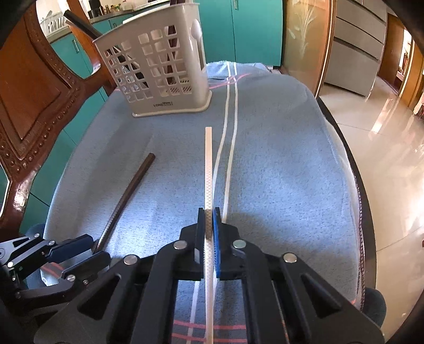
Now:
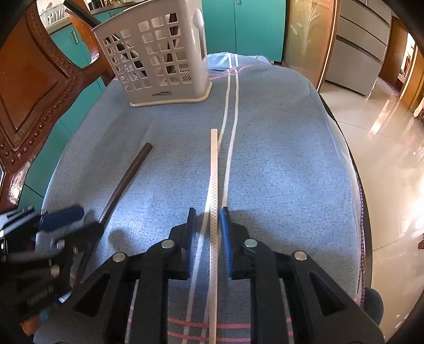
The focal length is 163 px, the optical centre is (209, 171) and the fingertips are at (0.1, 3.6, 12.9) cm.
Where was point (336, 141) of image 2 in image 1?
[334, 146]
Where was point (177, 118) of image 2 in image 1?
[178, 127]
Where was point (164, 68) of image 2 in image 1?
[165, 79]
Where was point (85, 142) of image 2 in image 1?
[89, 152]
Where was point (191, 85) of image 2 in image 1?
[192, 95]
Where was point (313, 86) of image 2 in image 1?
[310, 92]
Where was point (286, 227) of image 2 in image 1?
[284, 231]
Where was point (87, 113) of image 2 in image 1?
[90, 123]
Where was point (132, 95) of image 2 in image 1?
[134, 105]
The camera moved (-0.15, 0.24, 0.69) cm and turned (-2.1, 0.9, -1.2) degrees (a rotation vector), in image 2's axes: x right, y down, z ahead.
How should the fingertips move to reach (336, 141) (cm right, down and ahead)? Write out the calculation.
Match in image 1: (334, 146)
Lens distortion: too large to triangulate
Estimated depth ≈ 14.5 cm
Right of the camera ≈ 14.8 cm
Down from the camera ≈ -3.5 cm
Offset = (right, down, depth) − fingertips = (14.8, -3.5, 14.5) − (0.1, 3.6, 12.9) = (14.7, -7.1, 1.6) cm
Would closing now pinch that exact spot? no
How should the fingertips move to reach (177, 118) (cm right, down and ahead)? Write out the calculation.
Match in image 1: (178, 127)
Lens distortion: small
With the camera's turn undone = (178, 127) rotated by (2.1, -0.9, 1.2) degrees = (176, 120)
Disparity in y = 120 − 118 = 2 px, too small to triangulate
Estimated depth ≈ 20.3 cm
Right of the camera ≈ -4.3 cm
Down from the camera ≈ -7.0 cm
Offset = (right, down, depth) − fingertips = (-4.3, -7.0, 20.3) − (0.1, 3.6, 12.9) = (-4.4, -10.6, 7.4) cm
Would closing now pinch that exact spot? no
